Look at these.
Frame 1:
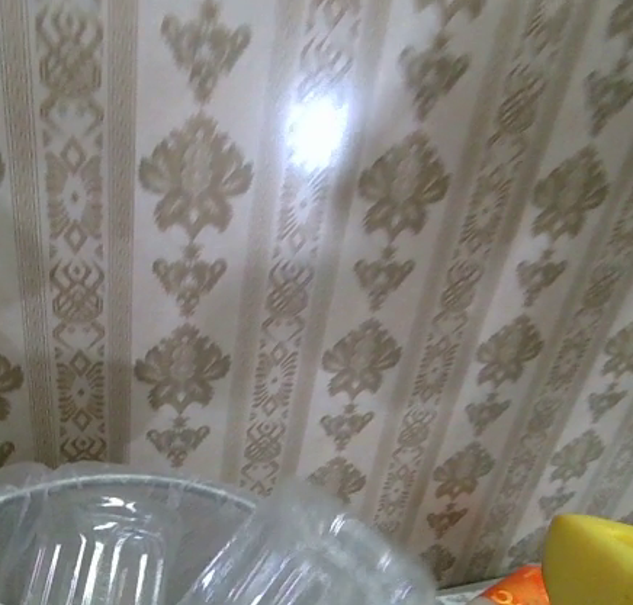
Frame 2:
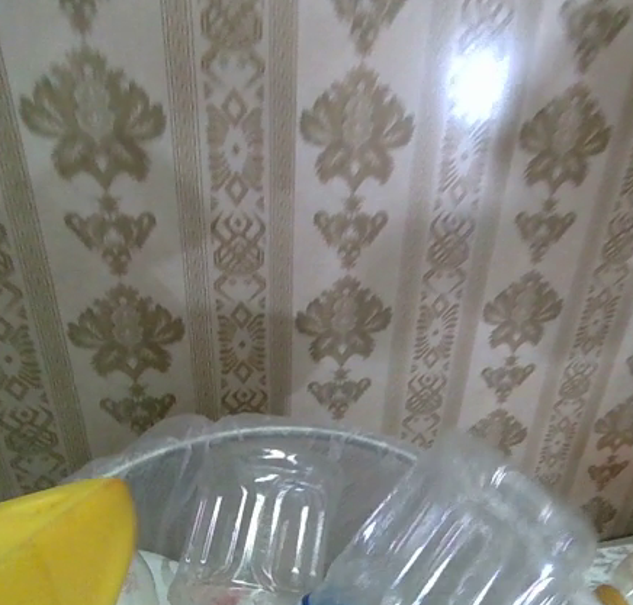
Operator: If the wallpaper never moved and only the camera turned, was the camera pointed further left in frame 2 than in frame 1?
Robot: yes
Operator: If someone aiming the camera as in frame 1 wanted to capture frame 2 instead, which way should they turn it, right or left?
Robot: left
